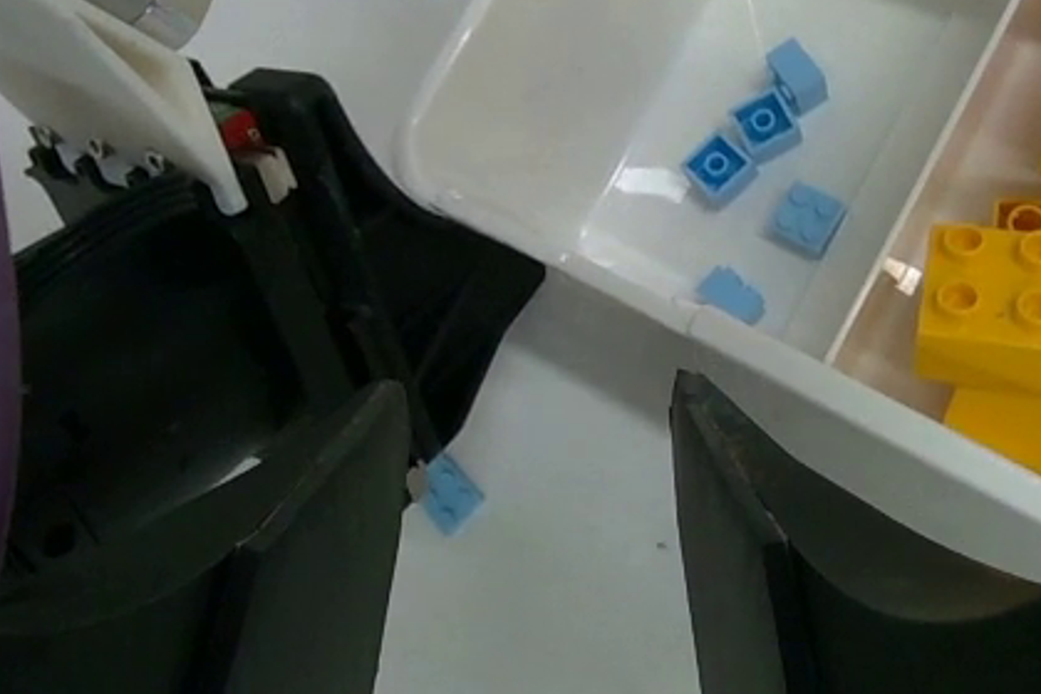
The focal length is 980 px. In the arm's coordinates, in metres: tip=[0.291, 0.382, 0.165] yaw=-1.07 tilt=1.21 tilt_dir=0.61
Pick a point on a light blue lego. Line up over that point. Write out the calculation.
Light blue lego: at (801, 80)
Going straight down, the gripper lands at: (699, 488)
Gap right in the image: about 0.038 m
Gap up in the image: about 0.108 m
Image right, in the arm's axes = (cos(yaw), sin(yaw)) = (cos(-1.07), sin(-1.07)) = (0.480, -0.877)
Image up, in the arm's axes = (-sin(yaw), cos(yaw)) = (0.877, 0.480)
Move = gap right * image right + gap up * image up = 0.038 * (0.480, -0.877) + 0.108 * (0.877, 0.480) = (0.113, 0.019) m
New position = tip + move = (0.291, 0.382) + (0.113, 0.019) = (0.404, 0.401) m
Distance to move = sqrt(0.113^2 + 0.019^2) = 0.115 m
Already lined up (within 0.02 m)? 0.115 >= 0.02, so no
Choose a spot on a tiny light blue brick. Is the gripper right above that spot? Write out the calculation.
Tiny light blue brick: at (806, 221)
Going straight down, the gripper lands at: (699, 488)
Gap right in the image: about 0.036 m
Gap up in the image: about 0.069 m
Image right, in the arm's axes = (cos(yaw), sin(yaw)) = (cos(-1.07), sin(-1.07)) = (0.480, -0.877)
Image up, in the arm's axes = (-sin(yaw), cos(yaw)) = (0.877, 0.480)
Move = gap right * image right + gap up * image up = 0.036 * (0.480, -0.877) + 0.069 * (0.877, 0.480) = (0.078, 0.002) m
New position = tip + move = (0.291, 0.382) + (0.078, 0.002) = (0.369, 0.384) m
Distance to move = sqrt(0.078^2 + 0.002^2) = 0.078 m
Lined up (within 0.02 m)? 0.078 >= 0.02, so no
